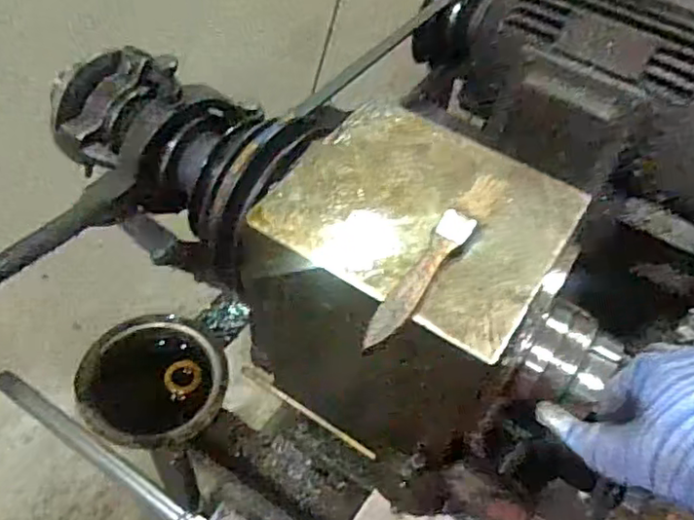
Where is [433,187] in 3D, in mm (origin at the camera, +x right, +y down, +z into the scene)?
(56, -47, 412)

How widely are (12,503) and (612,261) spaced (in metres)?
1.17

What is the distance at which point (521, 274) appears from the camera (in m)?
0.38

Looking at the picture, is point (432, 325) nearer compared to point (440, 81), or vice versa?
point (432, 325)

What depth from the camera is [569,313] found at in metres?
0.41

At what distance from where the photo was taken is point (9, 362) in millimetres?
1469

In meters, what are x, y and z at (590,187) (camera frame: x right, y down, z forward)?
(0.225, -0.067, 0.590)

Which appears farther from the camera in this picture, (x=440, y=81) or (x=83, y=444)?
(x=440, y=81)

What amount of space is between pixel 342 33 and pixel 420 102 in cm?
88.1

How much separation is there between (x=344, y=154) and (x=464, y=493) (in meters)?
0.27

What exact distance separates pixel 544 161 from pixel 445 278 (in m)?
0.29

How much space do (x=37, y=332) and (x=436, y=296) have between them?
4.700 feet

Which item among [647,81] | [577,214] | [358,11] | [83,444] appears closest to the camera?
[577,214]

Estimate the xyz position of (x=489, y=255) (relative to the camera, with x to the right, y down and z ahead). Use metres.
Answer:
(0.085, -0.003, 0.380)

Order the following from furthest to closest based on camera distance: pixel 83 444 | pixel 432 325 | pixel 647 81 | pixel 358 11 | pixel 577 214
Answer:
1. pixel 358 11
2. pixel 647 81
3. pixel 83 444
4. pixel 577 214
5. pixel 432 325

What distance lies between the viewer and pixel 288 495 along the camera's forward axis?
1.946ft

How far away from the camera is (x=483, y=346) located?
0.34 m

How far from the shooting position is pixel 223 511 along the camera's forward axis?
0.62 metres

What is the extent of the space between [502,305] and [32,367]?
1.46 metres

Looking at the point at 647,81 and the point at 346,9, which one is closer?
the point at 647,81

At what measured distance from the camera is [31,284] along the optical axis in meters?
1.53

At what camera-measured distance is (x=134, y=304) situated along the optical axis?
162.6 cm

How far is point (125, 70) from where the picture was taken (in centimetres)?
52.4
